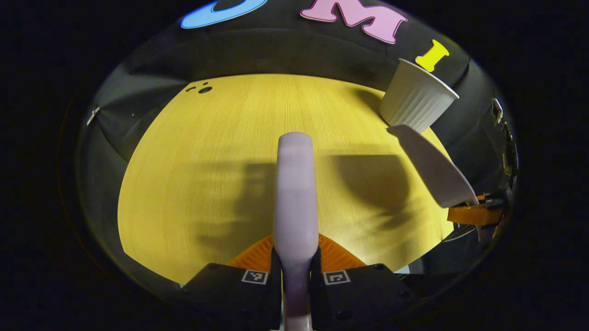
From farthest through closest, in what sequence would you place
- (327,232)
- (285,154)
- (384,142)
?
(384,142) → (327,232) → (285,154)

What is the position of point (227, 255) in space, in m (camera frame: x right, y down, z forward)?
(-0.094, 0.139, 0.155)

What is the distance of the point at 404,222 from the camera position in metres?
0.20

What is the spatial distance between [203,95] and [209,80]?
179mm

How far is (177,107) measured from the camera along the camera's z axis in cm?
32.2

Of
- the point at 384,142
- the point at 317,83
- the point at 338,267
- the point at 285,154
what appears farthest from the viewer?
the point at 317,83

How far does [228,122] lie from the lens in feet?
0.96

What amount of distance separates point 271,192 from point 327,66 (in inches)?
21.45

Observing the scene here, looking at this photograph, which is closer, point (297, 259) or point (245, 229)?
point (297, 259)

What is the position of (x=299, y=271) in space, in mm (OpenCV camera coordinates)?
(4, 91, 88)

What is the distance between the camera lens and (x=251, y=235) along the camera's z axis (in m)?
0.18

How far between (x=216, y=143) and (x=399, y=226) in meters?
0.39

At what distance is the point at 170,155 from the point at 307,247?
0.32m

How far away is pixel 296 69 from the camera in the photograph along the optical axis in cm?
44.5

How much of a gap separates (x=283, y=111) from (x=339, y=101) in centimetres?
18.2

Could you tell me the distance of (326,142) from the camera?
0.929 feet

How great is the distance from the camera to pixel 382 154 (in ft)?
0.93

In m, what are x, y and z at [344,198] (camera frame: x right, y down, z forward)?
(0.081, 0.056, 0.221)

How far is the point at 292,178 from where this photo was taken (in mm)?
124

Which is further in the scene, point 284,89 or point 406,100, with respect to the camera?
point 284,89

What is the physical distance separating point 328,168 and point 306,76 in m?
0.47

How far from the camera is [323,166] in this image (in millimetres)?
252

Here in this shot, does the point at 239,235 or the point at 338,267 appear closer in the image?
the point at 338,267
